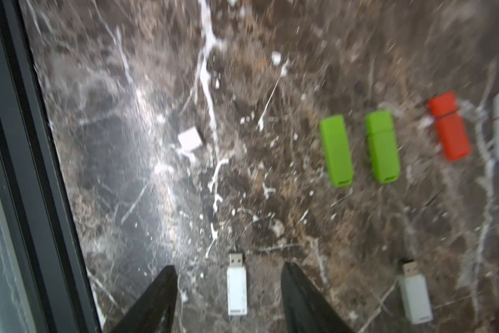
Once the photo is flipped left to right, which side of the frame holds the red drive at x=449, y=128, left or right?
left
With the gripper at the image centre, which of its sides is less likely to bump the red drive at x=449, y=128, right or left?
left
